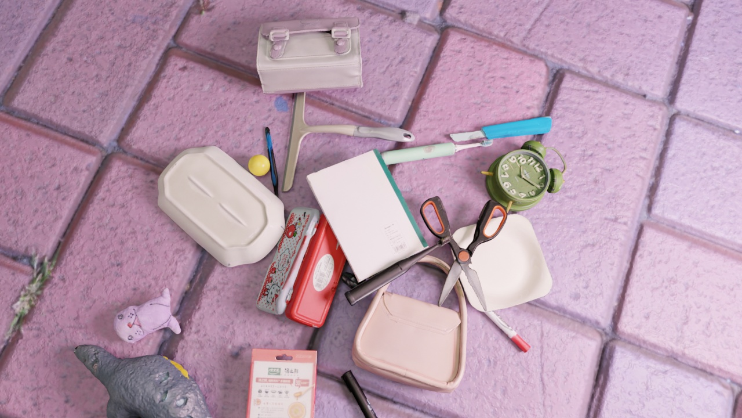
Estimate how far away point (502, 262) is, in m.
0.964
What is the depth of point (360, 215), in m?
0.950
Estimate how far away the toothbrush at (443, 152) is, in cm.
103.6
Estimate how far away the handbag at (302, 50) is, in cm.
103.3
